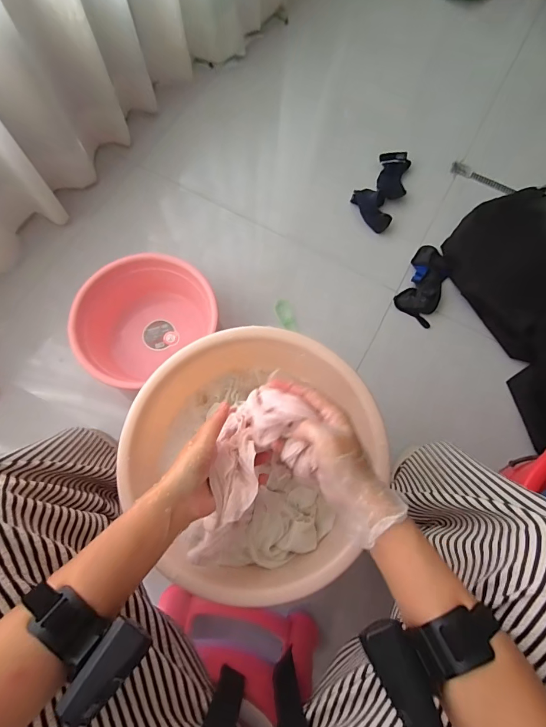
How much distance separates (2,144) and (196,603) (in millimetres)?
960

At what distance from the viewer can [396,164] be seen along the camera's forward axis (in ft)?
3.406

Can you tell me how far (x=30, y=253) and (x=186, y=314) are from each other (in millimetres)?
407

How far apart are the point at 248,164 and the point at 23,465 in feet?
4.883

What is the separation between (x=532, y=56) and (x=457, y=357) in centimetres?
143.7

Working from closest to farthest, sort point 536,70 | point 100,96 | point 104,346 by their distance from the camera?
point 104,346 < point 100,96 < point 536,70

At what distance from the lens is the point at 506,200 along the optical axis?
88.8 cm

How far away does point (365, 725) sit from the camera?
0.349 metres

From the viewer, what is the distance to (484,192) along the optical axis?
3.355 feet

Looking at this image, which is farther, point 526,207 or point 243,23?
point 243,23

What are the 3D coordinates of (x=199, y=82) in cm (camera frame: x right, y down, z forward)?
(-22.9, -87.7, 115.7)

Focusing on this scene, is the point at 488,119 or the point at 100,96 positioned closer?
the point at 100,96

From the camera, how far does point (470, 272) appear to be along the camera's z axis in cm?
90.7

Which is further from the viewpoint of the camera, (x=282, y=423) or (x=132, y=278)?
(x=132, y=278)

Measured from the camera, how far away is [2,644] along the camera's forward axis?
0.282m

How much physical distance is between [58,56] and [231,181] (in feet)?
2.609

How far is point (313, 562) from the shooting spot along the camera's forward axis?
0.460 m

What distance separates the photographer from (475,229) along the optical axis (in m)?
0.911

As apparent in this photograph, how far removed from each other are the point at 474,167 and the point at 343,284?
53.8 cm

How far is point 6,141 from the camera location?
74.9 centimetres

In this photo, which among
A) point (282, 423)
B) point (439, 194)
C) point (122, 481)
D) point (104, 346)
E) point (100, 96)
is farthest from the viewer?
point (439, 194)

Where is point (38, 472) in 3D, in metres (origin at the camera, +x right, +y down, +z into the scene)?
(-0.273, 0.128, 0.433)

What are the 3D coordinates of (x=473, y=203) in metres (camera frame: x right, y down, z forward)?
(0.547, -0.437, 1.013)
